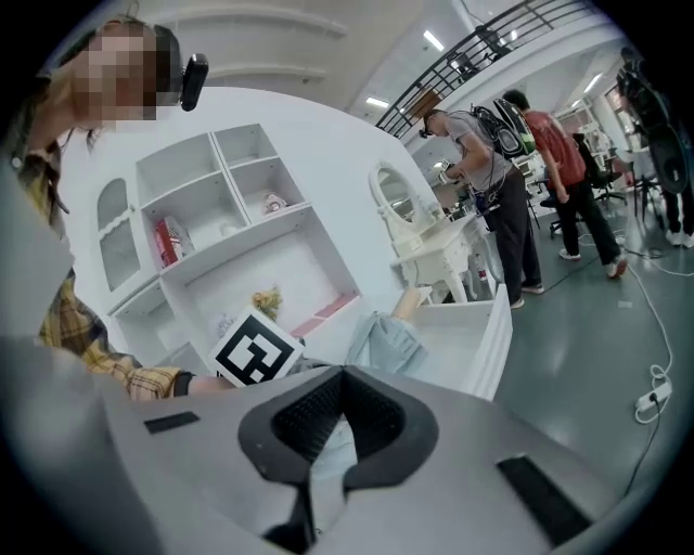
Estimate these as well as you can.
(1) How far from the camera would you say pixel (318, 255) is, in centimeters? Use a full sentence.
Solution: The range from the camera to pixel (318, 255) is 89.2 cm.
(2) How far from the camera would you say pixel (282, 250) is, in centimeters? Use a full sentence.
Solution: The range from the camera to pixel (282, 250) is 84.3 cm.
(3) How far from the camera would you say pixel (382, 283) is, in centimeters? Use a full sentence.
Solution: The range from the camera to pixel (382, 283) is 114.4 cm.
(4) How far from the camera would you say pixel (280, 246) is, in centimeters? Use a full sentence.
Solution: The range from the camera to pixel (280, 246) is 84.1 cm.
(5) How far from the camera would you say the umbrella located at (382, 339) is, in centimeters? Use a full sentence.
Solution: The range from the camera to the umbrella located at (382, 339) is 18.2 cm.
(6) How far from the camera would you say pixel (445, 276) is, in centimeters? Use a full sentence.
Solution: The range from the camera to pixel (445, 276) is 92.6 cm.
(7) Depth of pixel (210, 214) from the viewer, in centimeters? Use a full sentence.
Solution: Pixel (210, 214) lies at roughly 66.5 cm from the camera.
